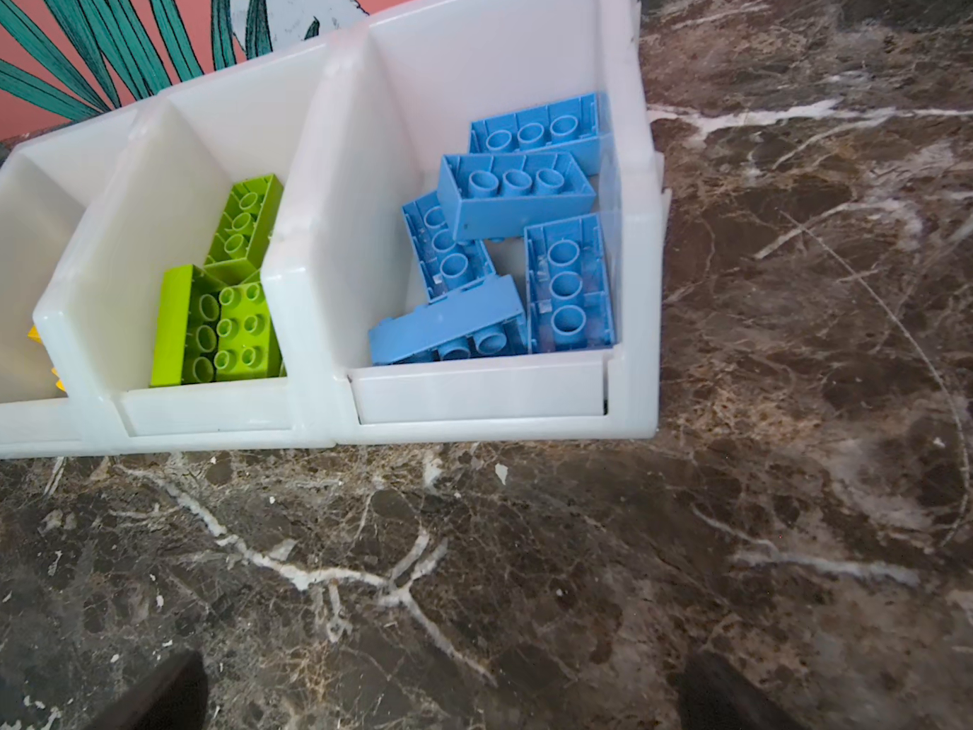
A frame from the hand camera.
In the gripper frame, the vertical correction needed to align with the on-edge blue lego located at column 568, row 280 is 43 mm up.
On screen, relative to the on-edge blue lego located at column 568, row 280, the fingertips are lower.
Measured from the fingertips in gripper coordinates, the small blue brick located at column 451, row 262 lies 8 mm right, 44 mm up and 158 mm forward.
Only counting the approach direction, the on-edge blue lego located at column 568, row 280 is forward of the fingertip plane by 133 mm.
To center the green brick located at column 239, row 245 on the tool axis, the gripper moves 114 mm left and 40 mm up.
